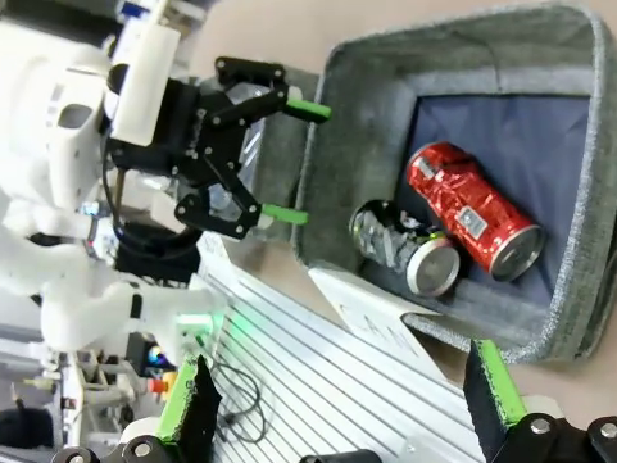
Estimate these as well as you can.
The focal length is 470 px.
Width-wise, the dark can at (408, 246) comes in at 4.8 centimeters.
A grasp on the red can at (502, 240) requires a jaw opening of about 4.7 centimeters.
